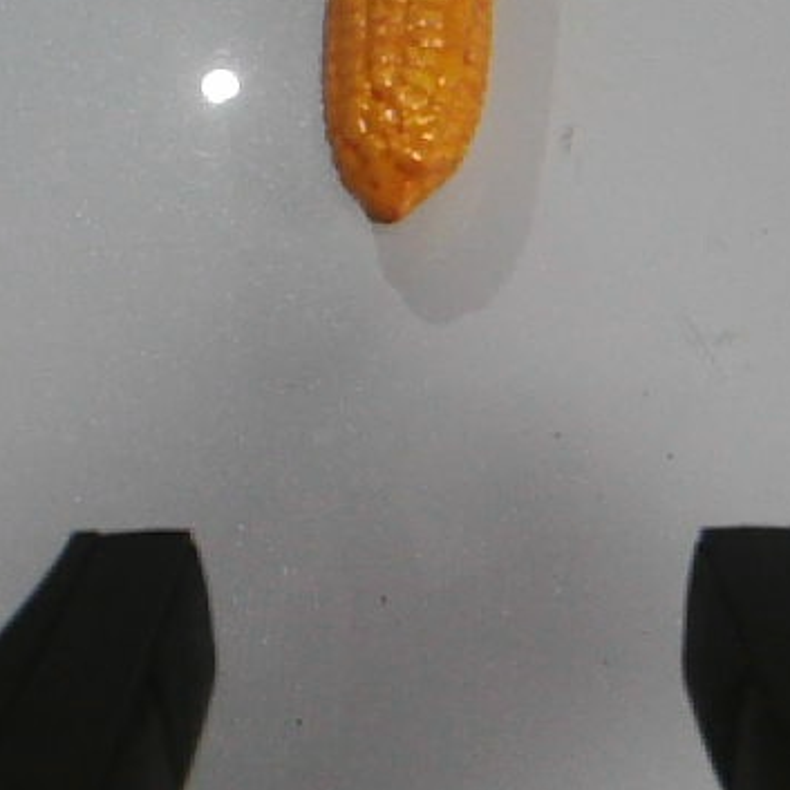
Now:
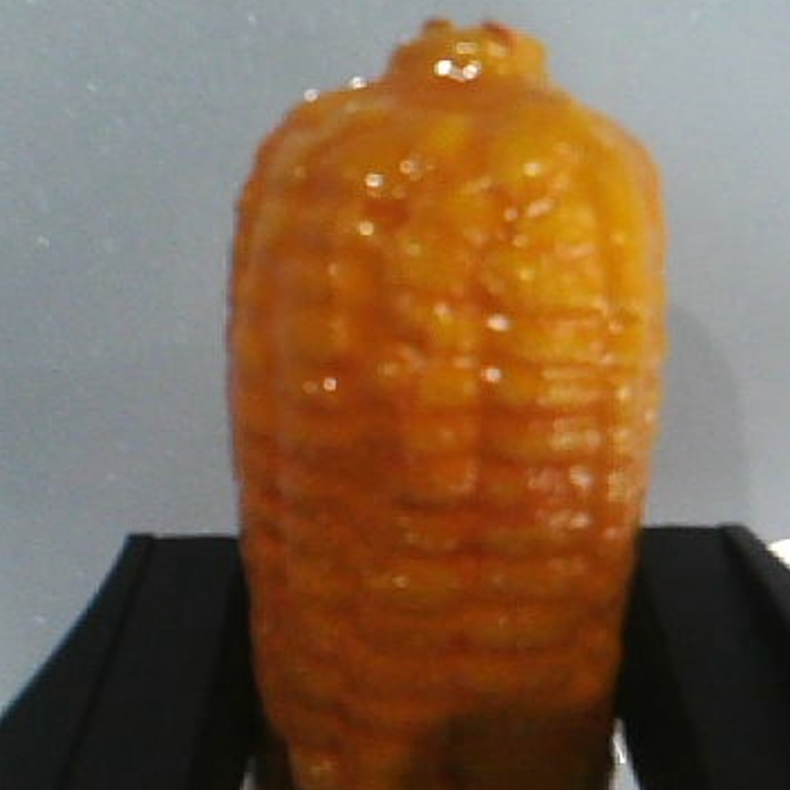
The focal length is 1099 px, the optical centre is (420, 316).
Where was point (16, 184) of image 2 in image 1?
out of view
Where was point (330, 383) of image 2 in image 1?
out of view
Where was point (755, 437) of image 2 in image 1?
out of view
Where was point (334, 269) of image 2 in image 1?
out of view
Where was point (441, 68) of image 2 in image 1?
out of view
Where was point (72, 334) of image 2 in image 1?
out of view
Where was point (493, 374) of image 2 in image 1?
out of view
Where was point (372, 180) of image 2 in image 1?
out of view
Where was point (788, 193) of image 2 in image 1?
out of view
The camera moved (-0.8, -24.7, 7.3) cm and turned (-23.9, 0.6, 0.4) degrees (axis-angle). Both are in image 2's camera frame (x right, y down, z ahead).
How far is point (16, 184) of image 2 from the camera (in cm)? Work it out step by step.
In image 1: out of view, so can't triangulate
Estimated depth ~ 16.0 cm
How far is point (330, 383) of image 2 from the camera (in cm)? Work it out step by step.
In image 1: out of view, so can't triangulate
Estimated depth ~ 8.9 cm
